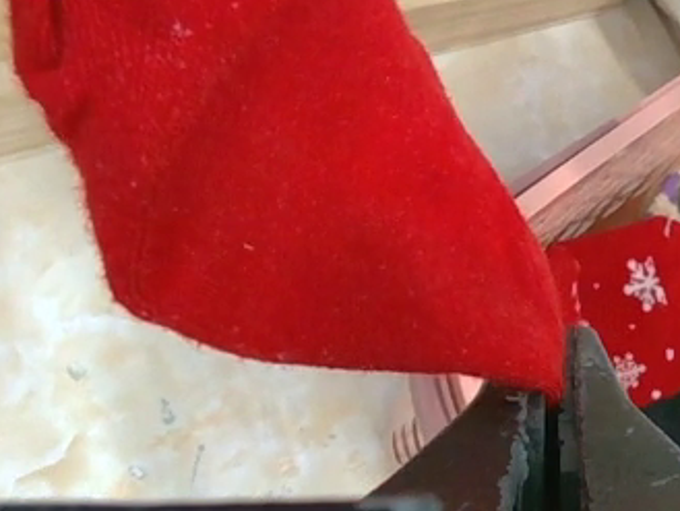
Pixel (x=476, y=354) vs pixel (x=36, y=346), which is nearer the lens? Answer in a sentence. Answer: From the camera's viewpoint, the closer of pixel (x=476, y=354) and pixel (x=36, y=346) is pixel (x=476, y=354).
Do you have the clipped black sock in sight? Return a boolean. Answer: false
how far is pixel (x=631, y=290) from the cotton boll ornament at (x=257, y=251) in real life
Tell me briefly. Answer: I don't see a cotton boll ornament.
